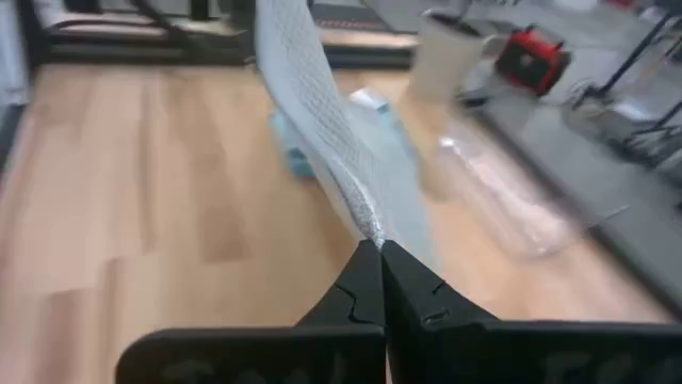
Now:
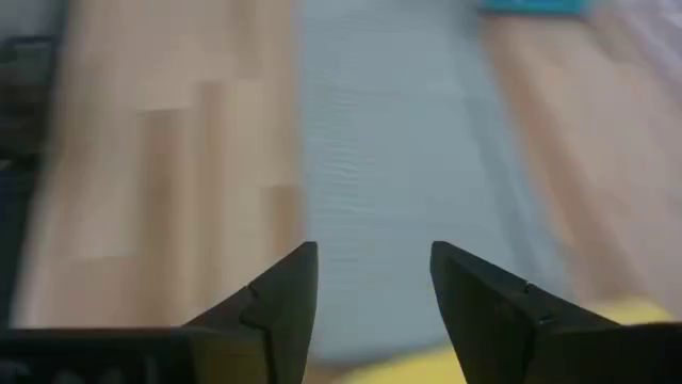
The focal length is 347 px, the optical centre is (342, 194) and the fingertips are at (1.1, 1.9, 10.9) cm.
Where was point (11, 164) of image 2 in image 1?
out of view
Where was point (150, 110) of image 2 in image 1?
[52, 292]
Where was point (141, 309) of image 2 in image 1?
out of view
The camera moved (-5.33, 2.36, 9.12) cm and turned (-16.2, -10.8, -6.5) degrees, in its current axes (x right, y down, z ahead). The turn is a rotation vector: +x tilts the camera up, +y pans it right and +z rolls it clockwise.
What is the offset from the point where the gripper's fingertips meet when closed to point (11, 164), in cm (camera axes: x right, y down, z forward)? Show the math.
Match in image 1: out of view, so can't triangulate
Depth by eye ≈ 21.8 cm
Right of the camera ≈ -21.1 cm
Down from the camera ≈ -1.9 cm
From the fingertips = (right, down, depth) - fingertips = (-21.1, -1.9, 21.8) - (1.1, 1.9, 10.9) = (-22.2, -3.8, 10.9) cm
Would closing now pinch that exact spot? no
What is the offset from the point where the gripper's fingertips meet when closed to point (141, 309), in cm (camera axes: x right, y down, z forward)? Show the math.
Match in image 1: out of view, so can't triangulate
Depth by eye ≈ 20.1 cm
Right of the camera ≈ -11.8 cm
Down from the camera ≈ 6.8 cm
From the fingertips = (right, down, depth) - fingertips = (-11.8, 6.8, 20.1) - (1.1, 1.9, 10.9) = (-12.9, 4.9, 9.2) cm
Would closing now pinch that exact spot? no
